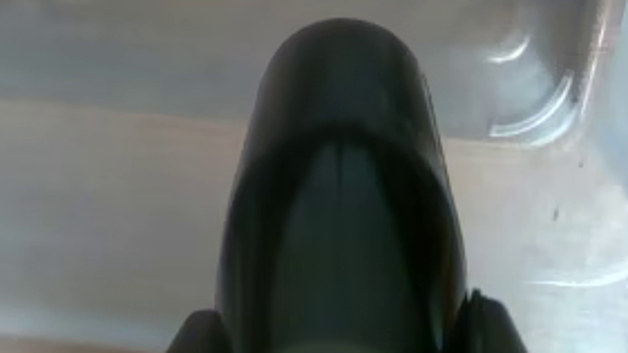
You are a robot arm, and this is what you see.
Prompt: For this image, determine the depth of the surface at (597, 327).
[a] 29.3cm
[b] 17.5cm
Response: [a]

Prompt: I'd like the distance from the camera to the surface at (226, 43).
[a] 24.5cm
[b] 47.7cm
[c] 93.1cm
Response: [a]

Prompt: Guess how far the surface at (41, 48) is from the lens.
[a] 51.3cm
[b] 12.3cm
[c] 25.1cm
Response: [c]

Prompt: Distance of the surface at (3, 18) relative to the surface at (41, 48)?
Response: 1.6cm.

